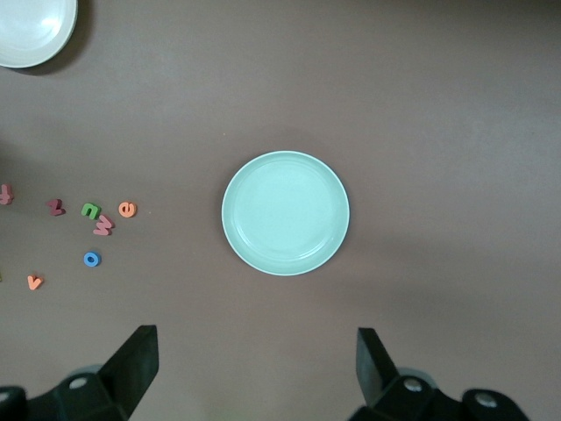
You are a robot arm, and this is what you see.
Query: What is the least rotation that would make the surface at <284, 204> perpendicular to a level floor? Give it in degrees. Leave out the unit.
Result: 88
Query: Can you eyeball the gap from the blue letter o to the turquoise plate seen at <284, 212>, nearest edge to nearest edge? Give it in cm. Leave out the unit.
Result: 22.4
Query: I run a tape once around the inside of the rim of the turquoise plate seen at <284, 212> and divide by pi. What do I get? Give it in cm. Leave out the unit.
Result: 19.0
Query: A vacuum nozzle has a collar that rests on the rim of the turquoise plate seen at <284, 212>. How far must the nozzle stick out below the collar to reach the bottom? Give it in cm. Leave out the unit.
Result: 1.5
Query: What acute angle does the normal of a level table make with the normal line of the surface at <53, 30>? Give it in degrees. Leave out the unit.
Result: 15
